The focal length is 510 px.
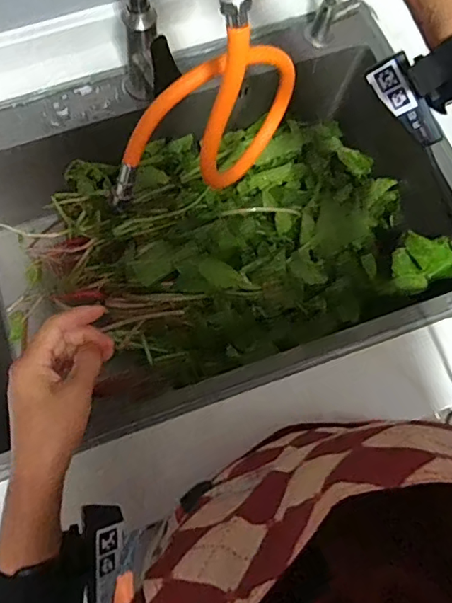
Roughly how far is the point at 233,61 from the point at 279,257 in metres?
0.387

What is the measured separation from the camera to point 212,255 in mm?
742

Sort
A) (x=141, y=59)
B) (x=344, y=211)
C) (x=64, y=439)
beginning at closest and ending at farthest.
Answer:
(x=64, y=439) < (x=141, y=59) < (x=344, y=211)

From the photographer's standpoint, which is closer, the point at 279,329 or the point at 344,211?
the point at 279,329

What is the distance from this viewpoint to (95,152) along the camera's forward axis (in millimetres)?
873

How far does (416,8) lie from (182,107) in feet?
1.456

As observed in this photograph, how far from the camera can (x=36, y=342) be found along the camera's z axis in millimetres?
374

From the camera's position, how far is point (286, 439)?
48.1 cm

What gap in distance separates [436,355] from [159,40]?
1.521 ft

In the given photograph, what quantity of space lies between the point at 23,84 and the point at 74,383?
0.493 metres

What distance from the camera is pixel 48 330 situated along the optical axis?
1.240ft

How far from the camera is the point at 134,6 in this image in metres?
0.525

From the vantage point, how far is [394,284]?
700 mm

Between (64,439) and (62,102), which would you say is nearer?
(64,439)

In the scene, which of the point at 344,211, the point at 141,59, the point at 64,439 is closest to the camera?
the point at 64,439

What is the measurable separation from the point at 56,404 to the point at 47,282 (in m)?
0.485

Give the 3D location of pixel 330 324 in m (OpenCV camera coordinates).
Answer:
(0.136, 0.027, 0.703)

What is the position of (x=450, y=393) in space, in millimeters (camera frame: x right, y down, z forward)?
(244, 98, 604)

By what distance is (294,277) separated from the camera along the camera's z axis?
2.370 feet

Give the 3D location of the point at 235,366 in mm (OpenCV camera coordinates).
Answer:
(11, 85, 718)

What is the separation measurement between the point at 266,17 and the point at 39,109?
0.368m

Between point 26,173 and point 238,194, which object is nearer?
point 238,194

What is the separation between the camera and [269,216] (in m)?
0.782
